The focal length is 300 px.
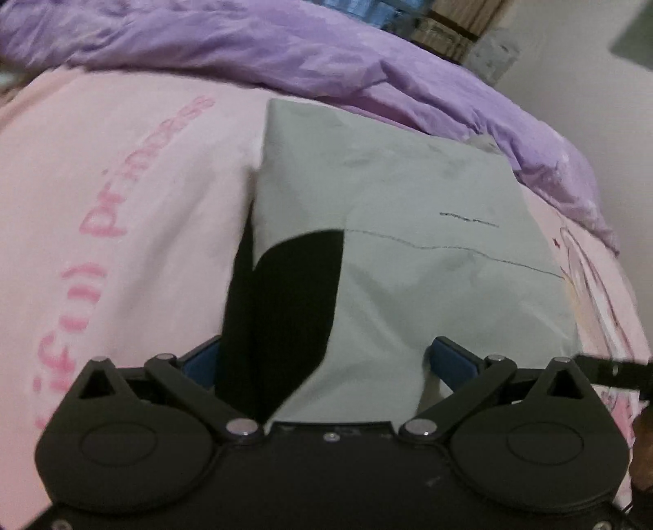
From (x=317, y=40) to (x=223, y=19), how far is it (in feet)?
0.359

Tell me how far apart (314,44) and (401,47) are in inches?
10.39

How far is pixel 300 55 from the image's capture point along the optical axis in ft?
0.860

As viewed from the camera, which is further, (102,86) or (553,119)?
(553,119)

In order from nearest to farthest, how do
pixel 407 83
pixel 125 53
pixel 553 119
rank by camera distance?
pixel 125 53, pixel 407 83, pixel 553 119

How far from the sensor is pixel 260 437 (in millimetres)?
58

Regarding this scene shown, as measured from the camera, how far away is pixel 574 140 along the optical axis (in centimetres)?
135.7

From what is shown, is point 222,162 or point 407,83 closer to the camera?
point 222,162

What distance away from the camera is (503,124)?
0.394 meters

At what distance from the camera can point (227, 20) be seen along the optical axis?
227 mm

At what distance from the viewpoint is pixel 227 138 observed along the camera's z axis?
184mm

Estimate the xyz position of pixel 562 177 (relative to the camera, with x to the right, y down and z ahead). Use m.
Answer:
(0.440, -0.165, 0.443)

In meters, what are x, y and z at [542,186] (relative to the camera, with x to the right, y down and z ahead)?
(0.388, -0.143, 0.452)

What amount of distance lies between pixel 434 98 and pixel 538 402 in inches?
15.36

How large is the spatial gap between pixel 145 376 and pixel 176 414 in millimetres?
29

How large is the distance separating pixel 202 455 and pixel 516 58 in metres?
2.755

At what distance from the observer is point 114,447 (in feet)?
0.145

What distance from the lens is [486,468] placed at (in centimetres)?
4.4

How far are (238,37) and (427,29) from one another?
2658mm

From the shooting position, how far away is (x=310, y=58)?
26.9 centimetres

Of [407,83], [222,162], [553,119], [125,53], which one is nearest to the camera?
[222,162]

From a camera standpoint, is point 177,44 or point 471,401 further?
point 177,44

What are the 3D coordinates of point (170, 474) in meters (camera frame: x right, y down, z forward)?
(-0.031, 0.041, 0.042)
